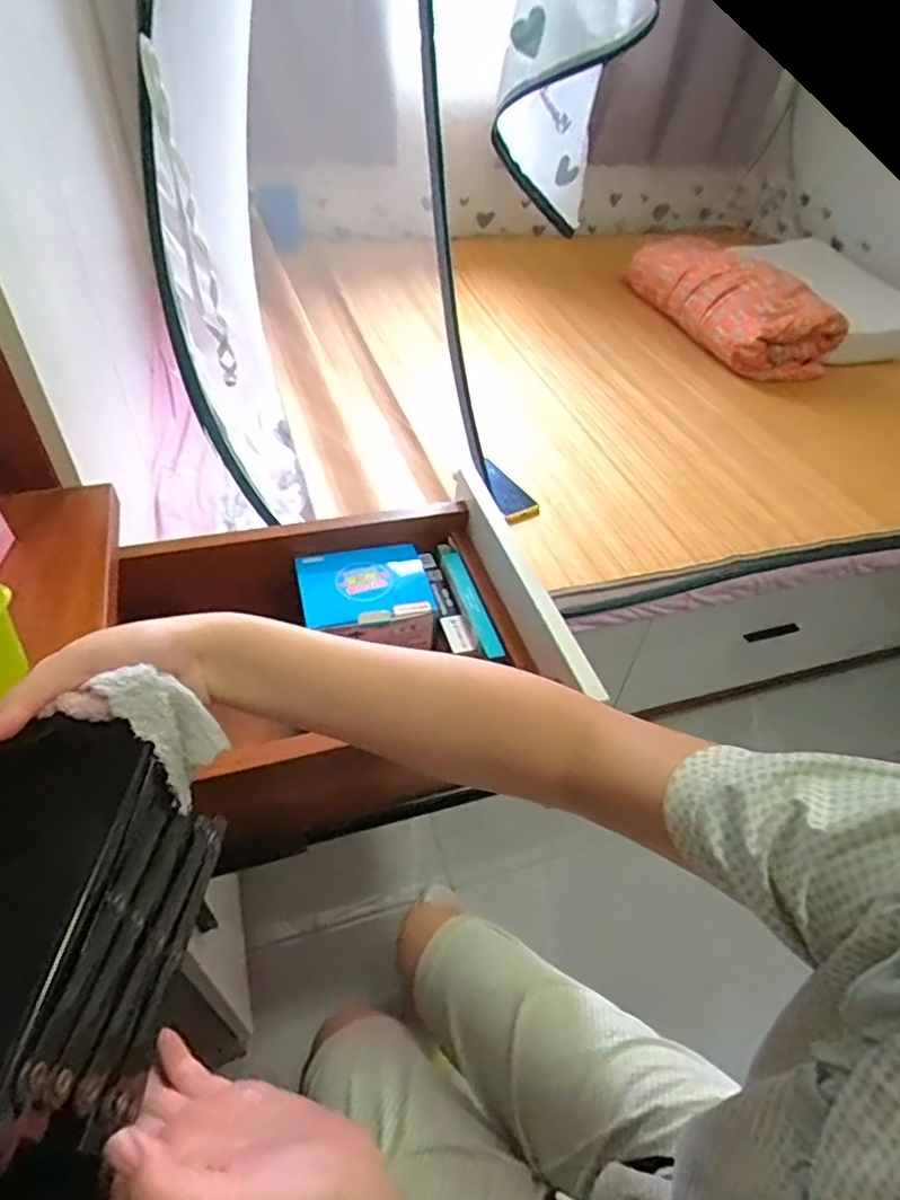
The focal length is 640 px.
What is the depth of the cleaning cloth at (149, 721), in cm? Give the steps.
Edge pixels: (46, 710), (191, 808)
Physical size ≈ 8.6 cm
Size in the image = √((191 - 46)² + (808 - 710)²) = 175 px
Depth = focal length × physical size / size in the image = 640 × 8.6 / 175 = 31.5 cm
